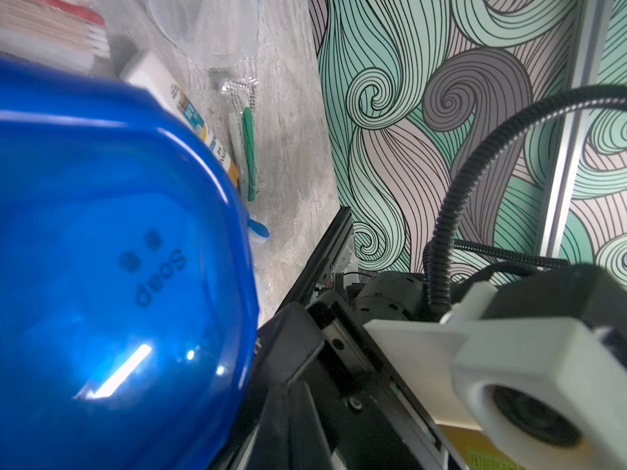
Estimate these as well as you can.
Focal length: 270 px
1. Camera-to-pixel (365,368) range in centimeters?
13.4
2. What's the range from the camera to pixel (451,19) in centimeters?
51.5
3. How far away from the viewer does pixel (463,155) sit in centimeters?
60.2
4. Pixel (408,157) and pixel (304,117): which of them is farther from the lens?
pixel (408,157)
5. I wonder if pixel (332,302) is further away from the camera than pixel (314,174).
No.
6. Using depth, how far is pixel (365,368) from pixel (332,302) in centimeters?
3.3
